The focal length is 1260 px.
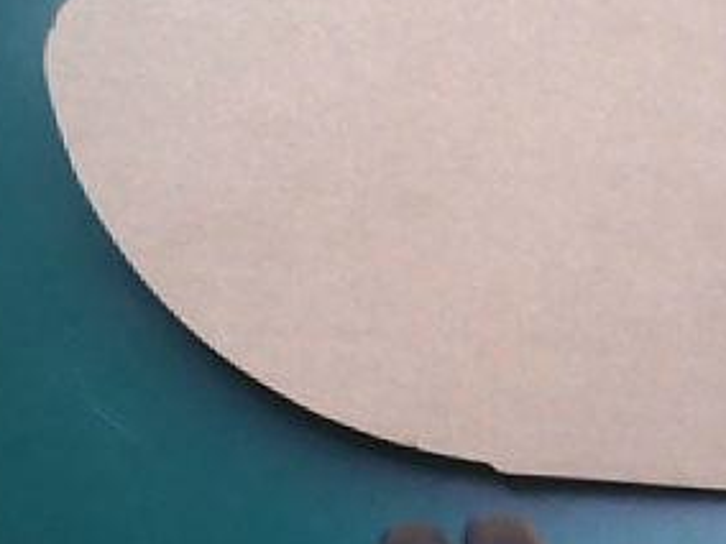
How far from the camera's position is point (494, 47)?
236mm

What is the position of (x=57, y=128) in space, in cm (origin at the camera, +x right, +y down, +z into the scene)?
(-5.9, -2.8, 25.1)

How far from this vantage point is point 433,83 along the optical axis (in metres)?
0.236

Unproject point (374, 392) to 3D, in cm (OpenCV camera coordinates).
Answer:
(0.2, 2.1, 22.0)

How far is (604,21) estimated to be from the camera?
233mm

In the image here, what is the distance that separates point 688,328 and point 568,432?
27 mm

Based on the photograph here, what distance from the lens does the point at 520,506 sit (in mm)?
211

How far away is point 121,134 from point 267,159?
0.030 m

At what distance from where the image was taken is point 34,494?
0.751ft

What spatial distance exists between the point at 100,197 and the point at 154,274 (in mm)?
20

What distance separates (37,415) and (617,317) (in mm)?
106

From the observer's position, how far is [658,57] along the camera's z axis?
0.749 feet

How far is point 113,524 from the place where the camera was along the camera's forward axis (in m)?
0.224

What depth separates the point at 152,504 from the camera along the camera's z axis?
224mm

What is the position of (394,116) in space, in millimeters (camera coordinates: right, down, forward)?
(6, -29, 236)

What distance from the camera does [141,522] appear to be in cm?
22.3

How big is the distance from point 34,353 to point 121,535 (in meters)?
0.039

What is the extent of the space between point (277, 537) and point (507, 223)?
0.223ft
